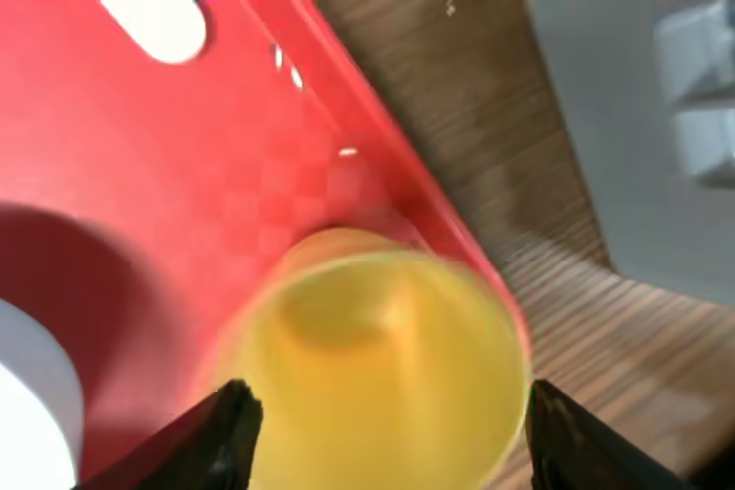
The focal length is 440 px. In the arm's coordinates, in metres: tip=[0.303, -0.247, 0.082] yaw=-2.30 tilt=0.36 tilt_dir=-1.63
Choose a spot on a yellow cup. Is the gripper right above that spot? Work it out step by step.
Yellow cup: at (374, 353)
Where the gripper would land: (333, 294)
Offset right in the image ~ 0.012 m
Offset up in the image ~ -0.018 m
Image right, in the arm's axes = (cos(yaw), sin(yaw)) = (cos(-2.30), sin(-2.30)) = (-0.666, -0.746)
Image up, in the arm's axes = (-sin(yaw), cos(yaw)) = (0.746, -0.666)
Move = offset right * image right + offset up * image up = 0.012 * (-0.666, -0.746) + (-0.018) * (0.746, -0.666) = (-0.021, 0.003) m
Goal = tip + move = (0.303, -0.247) + (-0.021, 0.003) = (0.282, -0.244) m
Length of the move = sqrt((-0.021)**2 + 0.003**2) = 0.021 m
Lined up (within 0.02 m)? 0.021 >= 0.02, so no
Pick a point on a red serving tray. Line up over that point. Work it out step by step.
Red serving tray: at (151, 170)
Where the gripper would land: (333, 294)
Offset right in the image ~ -0.059 m
Offset up in the image ~ 0.044 m
Image right, in the arm's axes = (cos(yaw), sin(yaw)) = (cos(-2.30), sin(-2.30)) = (-0.666, -0.746)
Image up, in the arm's axes = (-sin(yaw), cos(yaw)) = (0.746, -0.666)
Move = offset right * image right + offset up * image up = -0.059 * (-0.666, -0.746) + 0.044 * (0.746, -0.666) = (0.072, 0.015) m
Goal = tip + move = (0.303, -0.247) + (0.072, 0.015) = (0.375, -0.232) m
Length of the move = sqrt(0.072**2 + 0.015**2) = 0.074 m
Lined up already (within 0.02 m)? 0.074 >= 0.02, so no
